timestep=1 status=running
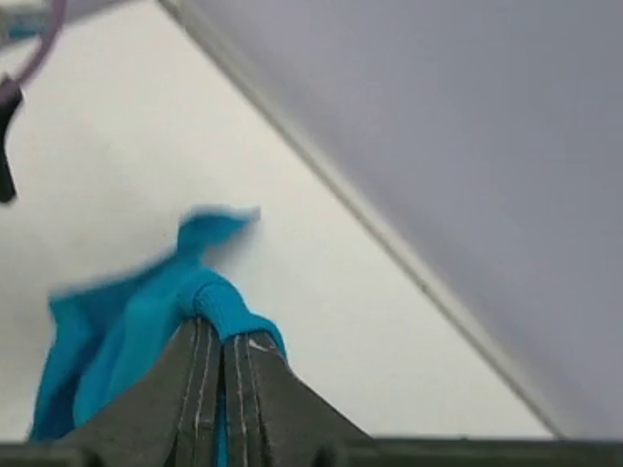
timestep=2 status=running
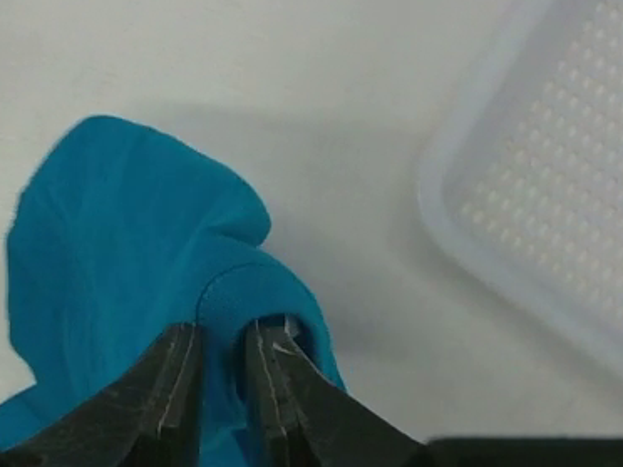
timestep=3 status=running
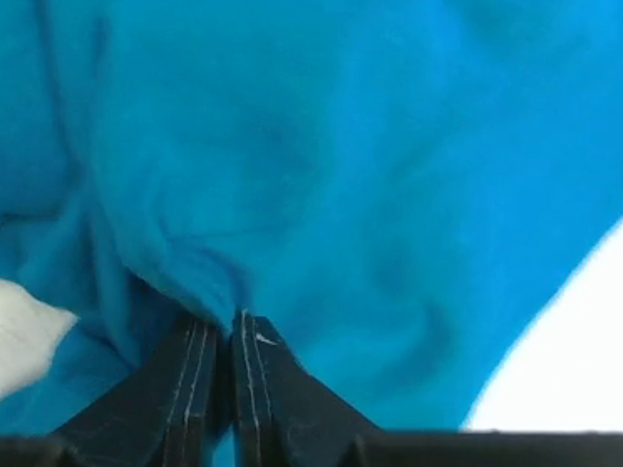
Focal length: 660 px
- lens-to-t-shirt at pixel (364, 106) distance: 15.1 cm.
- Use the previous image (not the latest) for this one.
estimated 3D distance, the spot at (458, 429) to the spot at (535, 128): 19.5 cm.
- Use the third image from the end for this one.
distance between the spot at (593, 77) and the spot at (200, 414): 51.8 cm.
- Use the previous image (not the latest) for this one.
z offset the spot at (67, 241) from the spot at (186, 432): 28.3 cm.
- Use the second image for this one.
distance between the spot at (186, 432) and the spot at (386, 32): 38.1 cm.
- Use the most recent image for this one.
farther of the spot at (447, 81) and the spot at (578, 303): The spot at (578, 303).
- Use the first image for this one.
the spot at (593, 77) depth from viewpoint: 53.0 cm.
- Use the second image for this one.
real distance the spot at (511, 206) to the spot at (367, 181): 9.1 cm.
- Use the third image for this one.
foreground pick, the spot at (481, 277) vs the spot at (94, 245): The spot at (94, 245).
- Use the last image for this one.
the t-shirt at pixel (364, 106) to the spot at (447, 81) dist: 2.4 cm.
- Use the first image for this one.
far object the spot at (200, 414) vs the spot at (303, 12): The spot at (303, 12).
